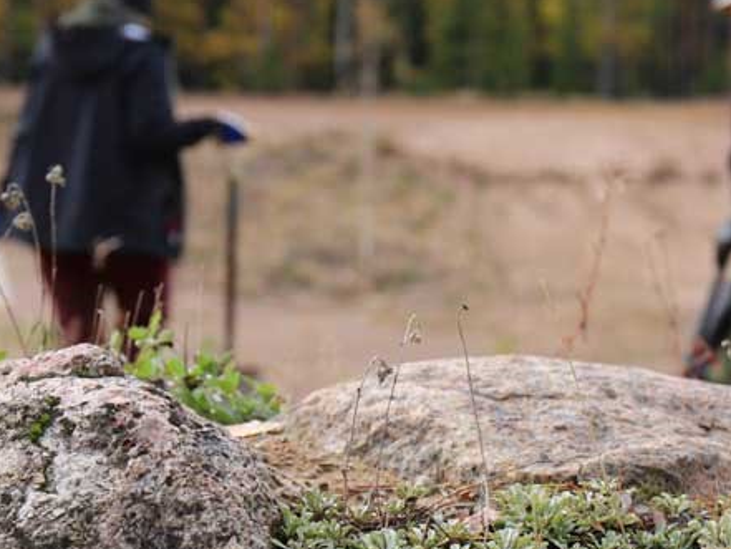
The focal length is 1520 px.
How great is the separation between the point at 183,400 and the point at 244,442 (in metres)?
0.40

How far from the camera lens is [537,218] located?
979 inches

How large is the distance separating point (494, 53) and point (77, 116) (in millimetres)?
33845

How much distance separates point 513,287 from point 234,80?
19.9 m

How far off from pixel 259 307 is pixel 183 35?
20655 millimetres

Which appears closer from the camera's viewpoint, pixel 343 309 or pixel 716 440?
pixel 716 440

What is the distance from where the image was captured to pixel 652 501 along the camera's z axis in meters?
3.26

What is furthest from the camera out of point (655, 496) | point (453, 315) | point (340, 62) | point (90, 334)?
point (340, 62)

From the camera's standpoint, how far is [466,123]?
29.9 m

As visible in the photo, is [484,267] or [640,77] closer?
[484,267]

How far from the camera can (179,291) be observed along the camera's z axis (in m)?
18.2

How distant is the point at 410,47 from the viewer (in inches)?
1675

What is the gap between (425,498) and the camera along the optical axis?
3.29 m

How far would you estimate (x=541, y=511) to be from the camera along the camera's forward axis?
313 centimetres

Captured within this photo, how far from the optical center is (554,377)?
3824 mm

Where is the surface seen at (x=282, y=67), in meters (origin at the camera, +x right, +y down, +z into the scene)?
(-2.08, -5.24, 39.00)

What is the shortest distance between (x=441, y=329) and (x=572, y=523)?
15217mm

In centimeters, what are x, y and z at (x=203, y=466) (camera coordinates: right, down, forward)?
(-31, 37, 294)

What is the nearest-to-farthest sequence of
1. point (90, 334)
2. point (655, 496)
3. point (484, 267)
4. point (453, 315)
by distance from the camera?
1. point (655, 496)
2. point (90, 334)
3. point (453, 315)
4. point (484, 267)

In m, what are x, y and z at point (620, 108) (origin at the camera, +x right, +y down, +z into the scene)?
(5.74, -3.73, 34.03)

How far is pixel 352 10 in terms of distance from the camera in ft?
129

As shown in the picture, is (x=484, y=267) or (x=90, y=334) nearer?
(x=90, y=334)

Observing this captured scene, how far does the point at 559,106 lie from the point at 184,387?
104 ft
